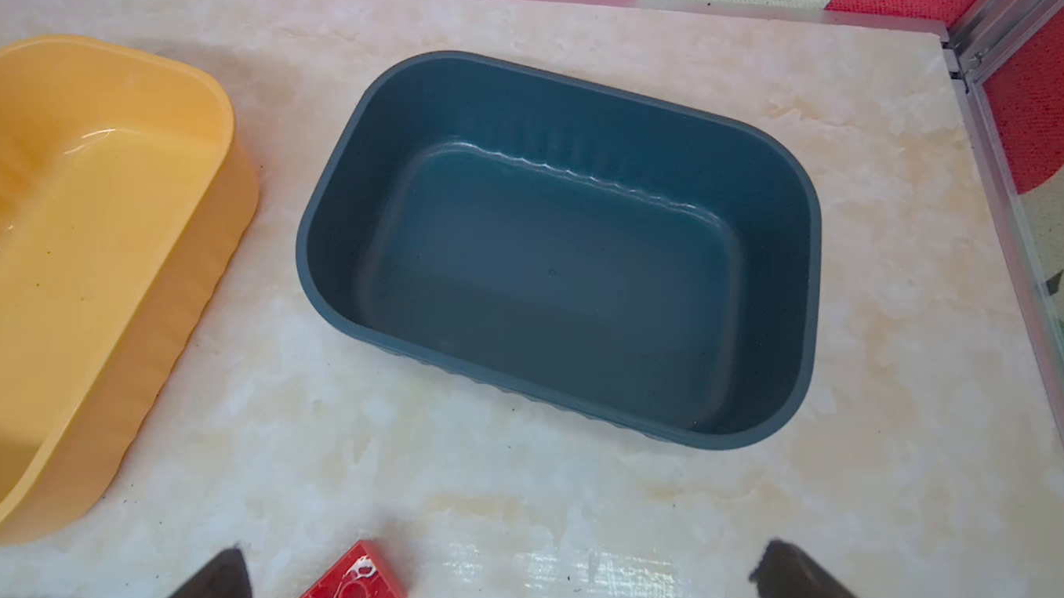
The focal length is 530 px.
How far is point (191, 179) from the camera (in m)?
0.33
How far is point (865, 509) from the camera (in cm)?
26.8
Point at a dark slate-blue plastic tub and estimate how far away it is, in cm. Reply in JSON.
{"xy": [557, 235], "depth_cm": 32.1}
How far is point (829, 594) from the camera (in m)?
0.08
